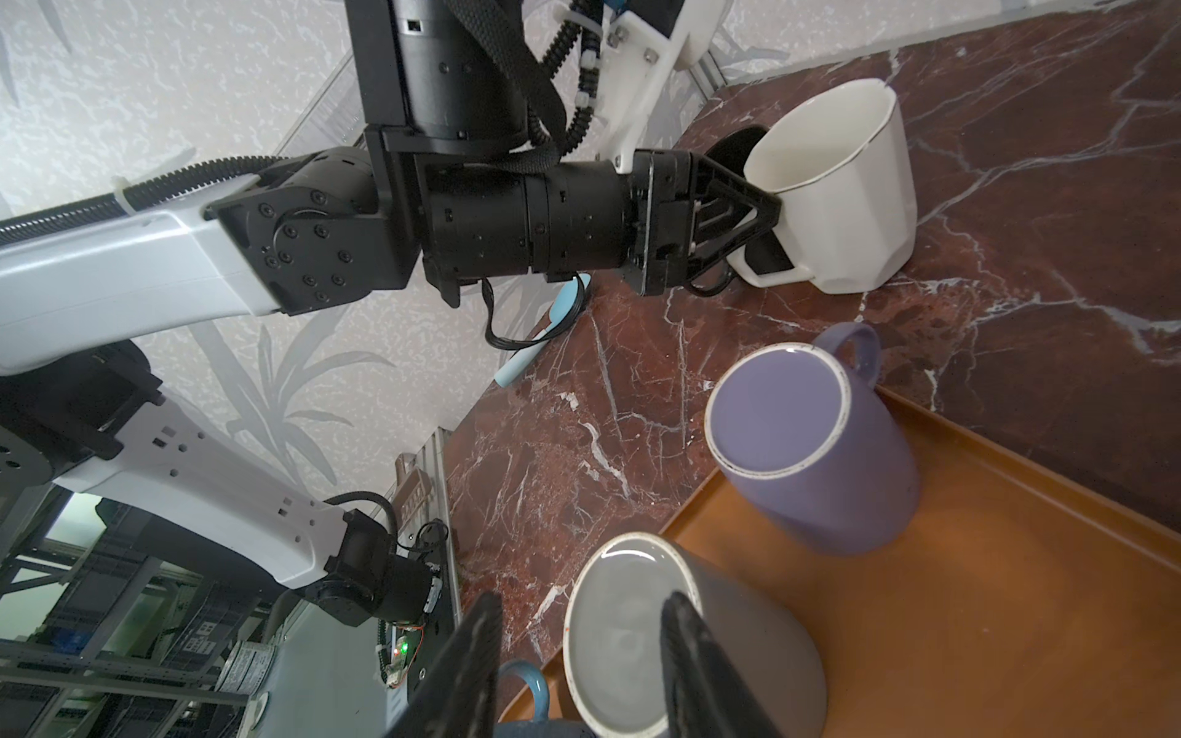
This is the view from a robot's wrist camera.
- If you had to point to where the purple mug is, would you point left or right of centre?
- Right
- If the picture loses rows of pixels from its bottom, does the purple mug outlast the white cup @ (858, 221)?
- No
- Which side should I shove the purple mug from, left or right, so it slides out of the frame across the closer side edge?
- Left
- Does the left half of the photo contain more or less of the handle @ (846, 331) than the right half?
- Less
